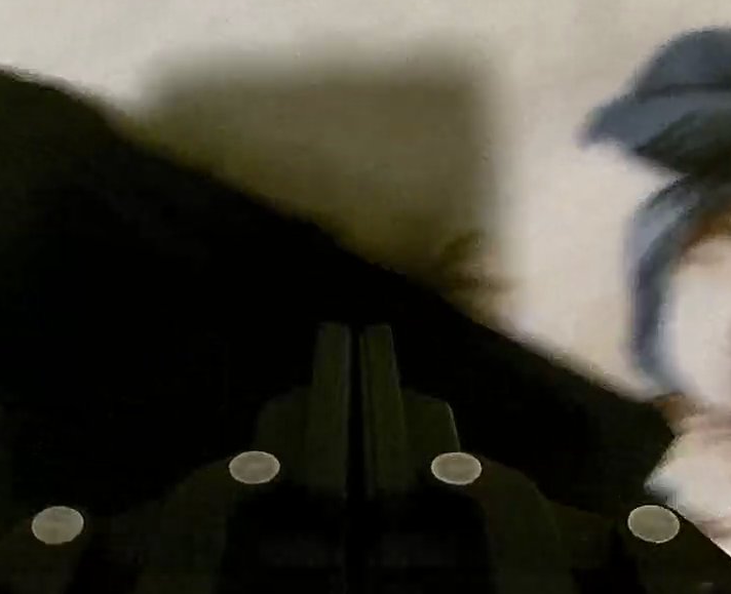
So how far away from us is the point at [517, 544] in this picture? Tell me briefly. Roughly 0.073 m.
Please verify whether the lens is less than 0.1 m from the point at [540, 563]. True or false? true
Estimate the true distance between the point at [508, 529] and the point at [716, 588]. Tell me briefly. ~0.028 m
Not the pixel distance, the real one: how far is the point at [540, 563] from the point at [663, 566]? Tell me briefly. Looks like 0.016 m.
Find the distance between the point at [663, 566] and the camera. Tell me briefly. Maybe 0.068 m.
What distance separates the point at [508, 529] from the camera? Tell me briefly. The point at [508, 529] sits about 0.075 m away.
What's the camera depth reading for the point at [716, 588]? Tell me briefly. It's 0.064 m away.
